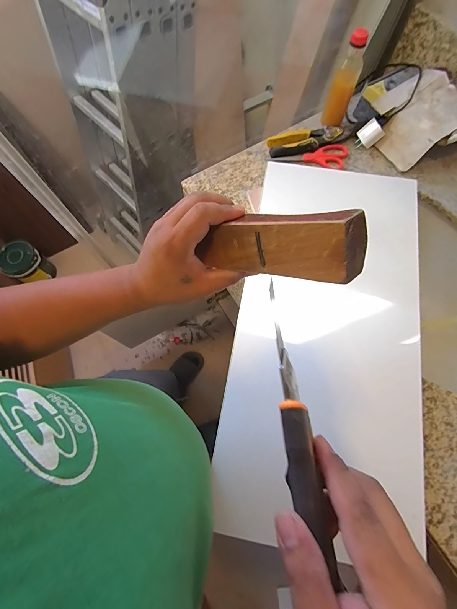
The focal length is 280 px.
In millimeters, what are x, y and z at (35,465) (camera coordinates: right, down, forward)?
(-124, 103, 182)

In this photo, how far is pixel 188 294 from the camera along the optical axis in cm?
29.5

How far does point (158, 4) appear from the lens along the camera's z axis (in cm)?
62.9

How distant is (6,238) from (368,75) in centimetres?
154.0

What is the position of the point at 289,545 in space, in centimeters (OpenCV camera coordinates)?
(3.6, 14.0, 16.5)

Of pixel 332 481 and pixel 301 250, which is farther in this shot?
pixel 301 250

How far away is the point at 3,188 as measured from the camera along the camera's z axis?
1.20 metres

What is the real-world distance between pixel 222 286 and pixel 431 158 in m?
0.66

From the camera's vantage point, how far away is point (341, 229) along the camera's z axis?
195 mm

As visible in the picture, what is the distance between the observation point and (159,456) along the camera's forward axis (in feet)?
0.92

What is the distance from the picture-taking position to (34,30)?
0.81m

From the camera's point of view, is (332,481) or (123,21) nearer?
(332,481)

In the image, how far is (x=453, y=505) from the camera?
16.84 inches

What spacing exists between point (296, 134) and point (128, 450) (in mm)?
685

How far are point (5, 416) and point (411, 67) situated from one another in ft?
3.10

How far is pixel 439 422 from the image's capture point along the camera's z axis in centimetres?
46.6

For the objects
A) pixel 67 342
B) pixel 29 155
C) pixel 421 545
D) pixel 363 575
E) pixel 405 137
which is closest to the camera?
pixel 363 575

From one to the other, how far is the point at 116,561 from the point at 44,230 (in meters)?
1.54

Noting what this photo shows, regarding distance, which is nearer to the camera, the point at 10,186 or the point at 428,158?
the point at 428,158

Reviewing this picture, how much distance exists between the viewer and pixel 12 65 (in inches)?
35.96

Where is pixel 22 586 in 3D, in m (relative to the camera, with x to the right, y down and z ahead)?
(-0.104, 0.142, 0.144)

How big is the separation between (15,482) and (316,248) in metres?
0.25

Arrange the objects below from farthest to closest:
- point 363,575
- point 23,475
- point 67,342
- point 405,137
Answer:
point 405,137 → point 67,342 → point 23,475 → point 363,575
